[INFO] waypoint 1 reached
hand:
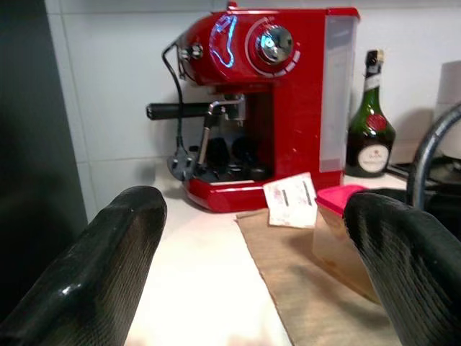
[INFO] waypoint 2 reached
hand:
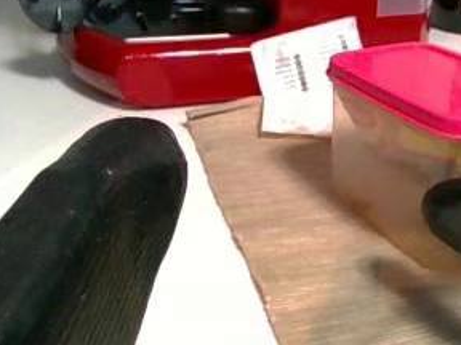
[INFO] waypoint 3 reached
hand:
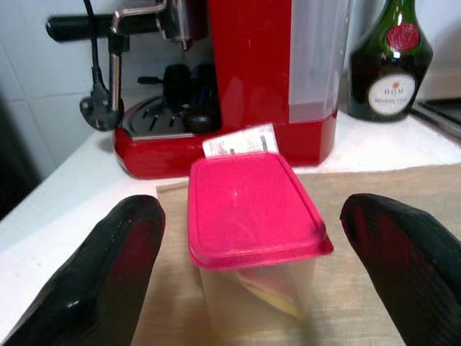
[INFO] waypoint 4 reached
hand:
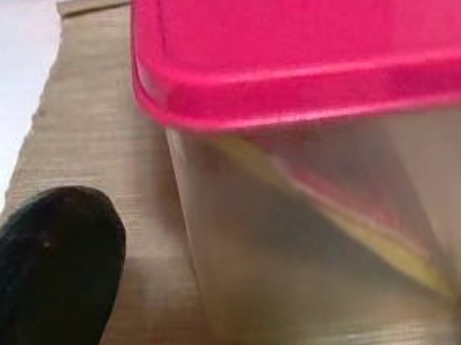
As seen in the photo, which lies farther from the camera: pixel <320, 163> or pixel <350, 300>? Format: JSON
{"result": "pixel <350, 300>"}
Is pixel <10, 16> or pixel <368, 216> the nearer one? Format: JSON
{"result": "pixel <368, 216>"}
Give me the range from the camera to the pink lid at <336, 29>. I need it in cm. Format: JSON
{"result_cm": 9.8}
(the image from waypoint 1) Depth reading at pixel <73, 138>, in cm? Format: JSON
{"result_cm": 59.2}
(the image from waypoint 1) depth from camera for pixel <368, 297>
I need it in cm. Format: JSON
{"result_cm": 23.6}
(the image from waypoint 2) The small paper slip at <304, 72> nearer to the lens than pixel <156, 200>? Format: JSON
{"result": false}
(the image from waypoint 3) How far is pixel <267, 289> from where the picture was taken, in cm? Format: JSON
{"result_cm": 14.2}
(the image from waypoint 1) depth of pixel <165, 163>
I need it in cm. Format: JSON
{"result_cm": 62.7}
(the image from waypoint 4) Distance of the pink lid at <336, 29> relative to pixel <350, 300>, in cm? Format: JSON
{"result_cm": 5.3}
